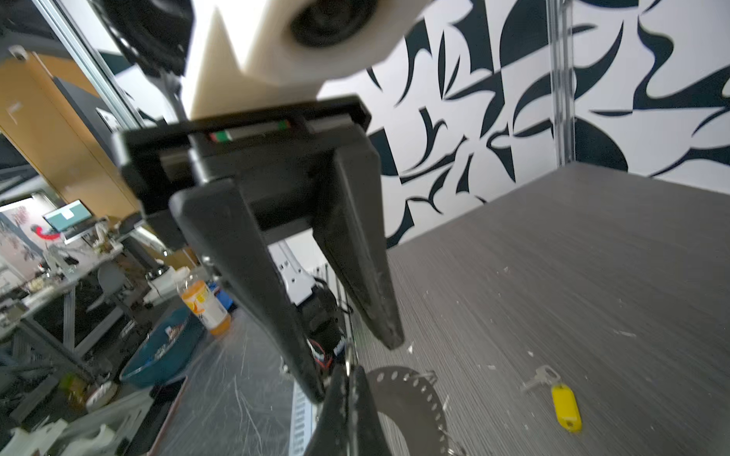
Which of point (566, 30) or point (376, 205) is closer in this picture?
point (376, 205)

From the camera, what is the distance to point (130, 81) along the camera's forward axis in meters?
0.565

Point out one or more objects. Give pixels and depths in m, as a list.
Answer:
- yellow tag (566, 406): 0.325 m

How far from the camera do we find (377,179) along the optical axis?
119 mm

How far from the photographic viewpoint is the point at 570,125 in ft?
2.519

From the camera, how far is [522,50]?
2.298 feet

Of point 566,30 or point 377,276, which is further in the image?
point 566,30

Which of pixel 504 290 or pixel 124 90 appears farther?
pixel 124 90

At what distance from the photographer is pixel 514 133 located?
2.557ft

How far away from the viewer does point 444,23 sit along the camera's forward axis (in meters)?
0.644

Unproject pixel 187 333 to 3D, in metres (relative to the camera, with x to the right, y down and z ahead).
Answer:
(-0.488, 0.273, 0.683)

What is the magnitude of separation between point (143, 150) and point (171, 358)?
75.0 centimetres

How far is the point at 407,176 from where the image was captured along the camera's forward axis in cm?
77.0

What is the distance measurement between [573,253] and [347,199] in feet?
1.851

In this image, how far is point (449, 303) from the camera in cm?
52.0

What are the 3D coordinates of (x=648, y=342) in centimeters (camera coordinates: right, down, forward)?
(36.1, 13.7, 35.7)

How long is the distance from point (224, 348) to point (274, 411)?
0.286m

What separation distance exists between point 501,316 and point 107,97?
0.915 metres
